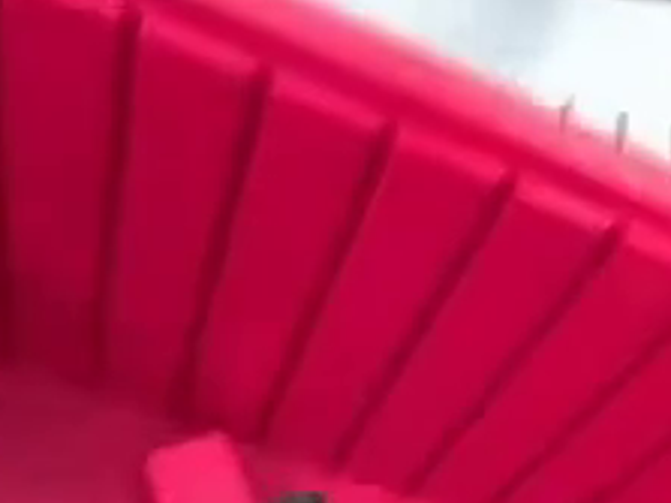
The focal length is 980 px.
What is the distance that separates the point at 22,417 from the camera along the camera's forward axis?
1.263 feet

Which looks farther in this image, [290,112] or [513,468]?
[513,468]

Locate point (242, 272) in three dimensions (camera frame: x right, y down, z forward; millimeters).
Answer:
(-26, 7, 305)

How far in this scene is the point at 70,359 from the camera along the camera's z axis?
1.230ft

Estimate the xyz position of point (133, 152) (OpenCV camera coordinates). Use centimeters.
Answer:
(-5.1, -2.5, 28.0)

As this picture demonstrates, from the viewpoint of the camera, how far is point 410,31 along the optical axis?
0.549 meters

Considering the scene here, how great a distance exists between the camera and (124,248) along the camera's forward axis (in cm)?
31.3

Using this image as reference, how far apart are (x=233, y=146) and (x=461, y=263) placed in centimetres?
6.8

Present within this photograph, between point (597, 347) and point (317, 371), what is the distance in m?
0.099

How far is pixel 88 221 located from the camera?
0.307 metres

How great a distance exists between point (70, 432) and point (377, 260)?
16.3 cm

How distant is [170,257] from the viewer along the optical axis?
0.310m

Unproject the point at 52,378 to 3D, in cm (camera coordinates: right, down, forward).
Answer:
(-10.2, 4.8, 38.8)

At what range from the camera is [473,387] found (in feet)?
1.040

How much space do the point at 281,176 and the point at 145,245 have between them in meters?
0.058

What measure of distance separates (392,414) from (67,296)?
113mm

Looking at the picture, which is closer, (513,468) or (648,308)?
(648,308)

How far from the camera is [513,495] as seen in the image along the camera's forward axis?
36.3 cm

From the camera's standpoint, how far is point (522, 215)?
255 mm

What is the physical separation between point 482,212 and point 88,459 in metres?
0.199

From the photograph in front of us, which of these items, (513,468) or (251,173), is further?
(513,468)
